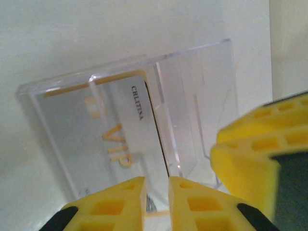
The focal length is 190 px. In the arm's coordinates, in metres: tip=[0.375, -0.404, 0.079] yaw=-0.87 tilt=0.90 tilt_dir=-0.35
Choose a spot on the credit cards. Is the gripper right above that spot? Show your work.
Credit cards: at (115, 134)
Going straight down, the gripper lands at: (98, 163)
Gap right in the picture ≈ 0.013 m
Gap up in the picture ≈ 0.019 m
Picture right, in the arm's axes = (cos(yaw), sin(yaw)) = (cos(-0.87), sin(-0.87)) = (0.645, -0.764)
Picture up, in the arm's axes = (-sin(yaw), cos(yaw)) = (0.764, 0.645)
Move = gap right × picture right + gap up × picture up = 0.013 × (0.645, -0.764) + 0.019 × (0.764, 0.645) = (0.023, 0.002) m
New position = tip + move = (0.375, -0.404) + (0.023, 0.002) = (0.398, -0.402) m
Distance to move = √(0.023² + 0.002²) = 0.023 m
Lined up (within 0.02 m)? 0.023 ≥ 0.02, so no
